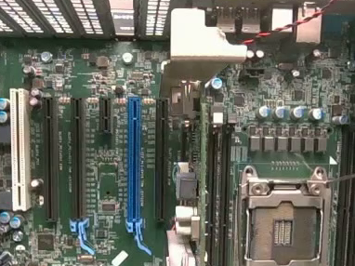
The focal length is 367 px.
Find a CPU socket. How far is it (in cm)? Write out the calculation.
Pixel: (283, 229)
Opposite edges: (234, 230), (328, 232)
Size in pixels = sqrt((328 - 234)^2 + (232 - 230)^2) = 94 px
Physical size ≈ 7.6 cm
Depth = focal length * physical size / size in pixels = 367 * 7.6 / 94 = 29.7 cm
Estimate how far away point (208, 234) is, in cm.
28.0
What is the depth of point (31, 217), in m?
0.273
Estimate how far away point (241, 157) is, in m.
0.279
